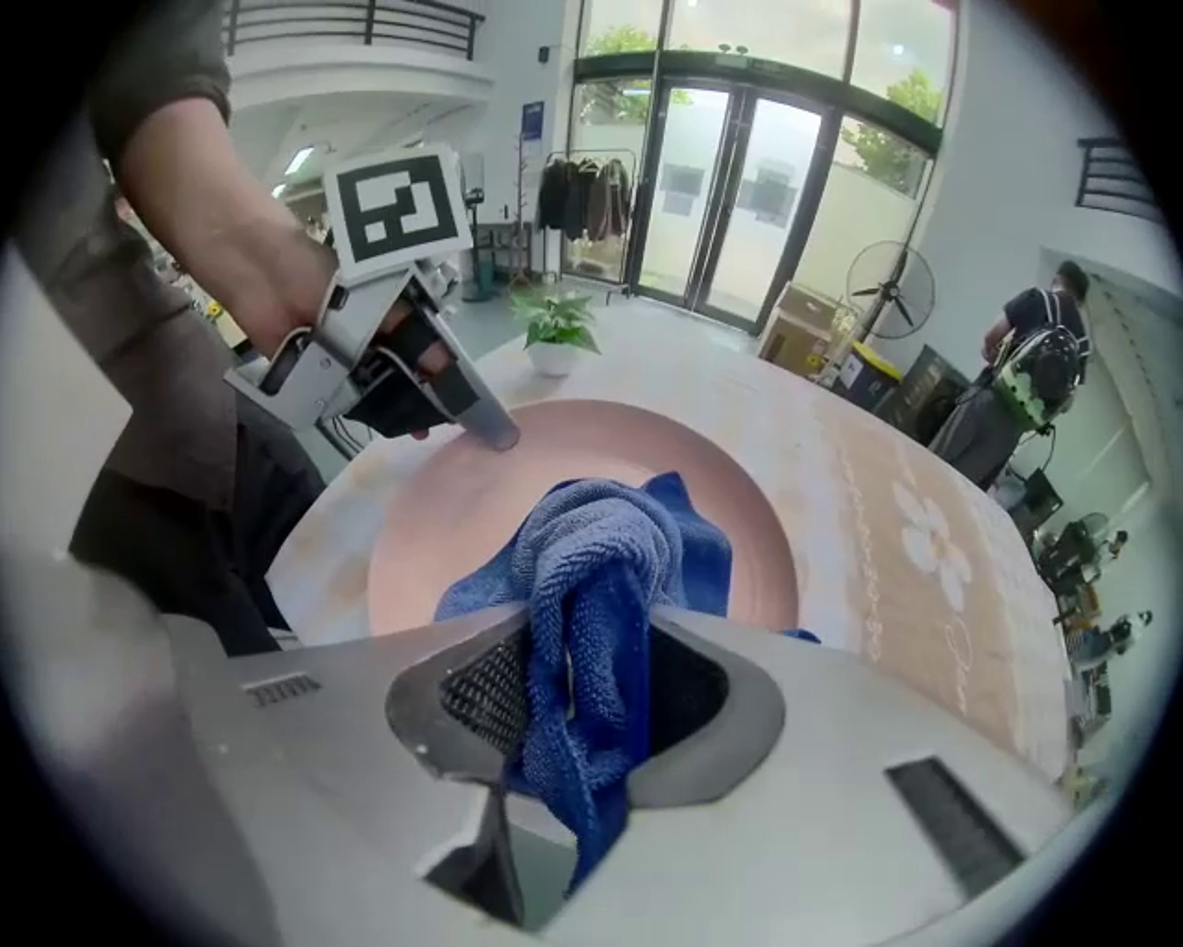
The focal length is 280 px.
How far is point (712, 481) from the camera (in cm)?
21.1
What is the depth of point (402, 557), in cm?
16.0
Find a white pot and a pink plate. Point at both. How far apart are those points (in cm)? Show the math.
White pot: pixel (551, 359), depth ≈ 29.2 cm
Pink plate: pixel (470, 498), depth ≈ 19.4 cm
Difference across the image ≈ 14.7 cm
Depth difference = 29.2 − 19.4 = 9.8 cm
Straight-line distance = √(difference across the image² + depth difference²) = √(14.7² + 9.8²) = 17.7 cm
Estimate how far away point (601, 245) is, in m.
2.762
